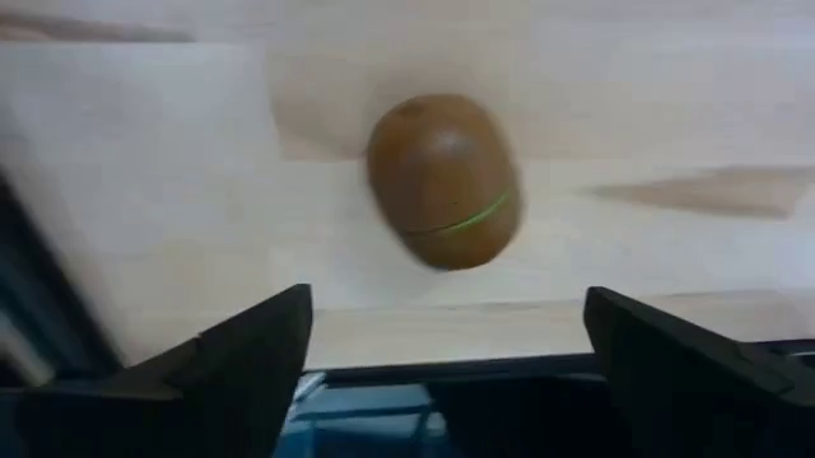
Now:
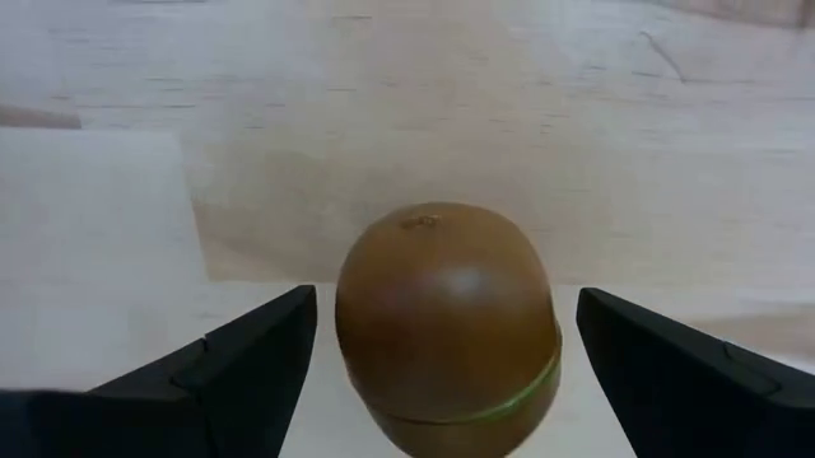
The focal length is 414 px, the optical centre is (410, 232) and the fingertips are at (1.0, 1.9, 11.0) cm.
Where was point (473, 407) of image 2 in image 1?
[456, 220]
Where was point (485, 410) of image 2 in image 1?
[465, 220]
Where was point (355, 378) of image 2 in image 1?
[381, 210]
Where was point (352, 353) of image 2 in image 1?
[378, 194]
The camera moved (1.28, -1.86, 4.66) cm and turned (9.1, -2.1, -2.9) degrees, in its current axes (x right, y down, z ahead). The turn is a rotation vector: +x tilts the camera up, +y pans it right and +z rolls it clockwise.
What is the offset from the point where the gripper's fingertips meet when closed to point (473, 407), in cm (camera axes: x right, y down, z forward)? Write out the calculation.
Same point in image 1: (456, 220)
Lens distortion: small
Without the rotation = (456, 220) rotated by (-9.1, 2.1, 2.9) degrees = (471, 289)
Parallax in y = 289 − 407 = -118 px
Pixels from centre = 289 − 232 = 57 px
Depth = (focal length × move down − pixels from centre × move ahead) / parallax = (414 × (-1.86) − 57 × 4.66) / (-118) = (-770.04 − 265.62) / (-118) = -1035.66 / (-118) = 8.8 cm
Right of the camera = (x − centre x) × depth / focal length = (473 − 410) × 8.8 / 414 = 1.3 cm
Down from the camera = (y − centre y) × depth / focal length = (407 − 232) × 8.8 / 414 = 3.7 cm
Offset = (right, down, depth) − fingertips = (1.3, 3.7, 8.8) − (1.0, 1.9, 11.0) = (0.3, 1.8, -2.2) cm
Would closing now pinch that exact spot? maybe
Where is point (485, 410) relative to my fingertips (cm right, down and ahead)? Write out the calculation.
Same point in image 1: (465, 220)
Lens distortion: small
Without the rotation = (465, 220) rotated by (-9.1, 2.1, 2.9) degrees = (480, 289)
Parallax in y = 289 − 410 = -121 px
Pixels from centre = 289 − 232 = 57 px
Depth = (focal length × move down − pixels from centre × move ahead) / parallax = (414 × (-1.86) − 57 × 4.66) / (-121) = (-770.04 − 265.62) / (-121) = -1035.66 / (-121) = 8.6 cm
Right of the camera = (x − centre x) × depth / focal length = (485 − 410) × 8.6 / 414 = 1.6 cm
Down from the camera = (y − centre y) × depth / focal length = (410 − 232) × 8.6 / 414 = 3.7 cm
Offset = (right, down, depth) − fingertips = (1.6, 3.7, 8.6) − (1.0, 1.9, 11.0) = (0.6, 1.8, -2.4) cm
Would closing now pinch that exact spot? maybe
